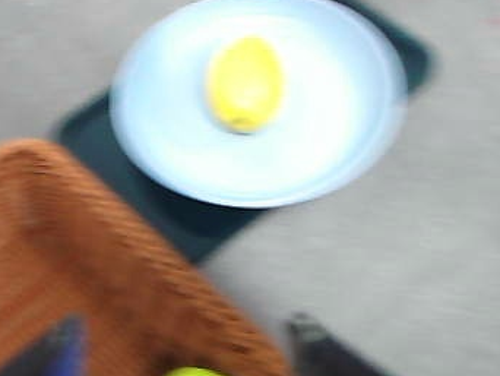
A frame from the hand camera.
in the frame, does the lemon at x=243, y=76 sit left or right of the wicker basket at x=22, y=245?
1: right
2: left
1
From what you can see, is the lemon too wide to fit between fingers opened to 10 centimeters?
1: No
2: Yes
1
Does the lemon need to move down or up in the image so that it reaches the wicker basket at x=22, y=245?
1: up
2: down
2
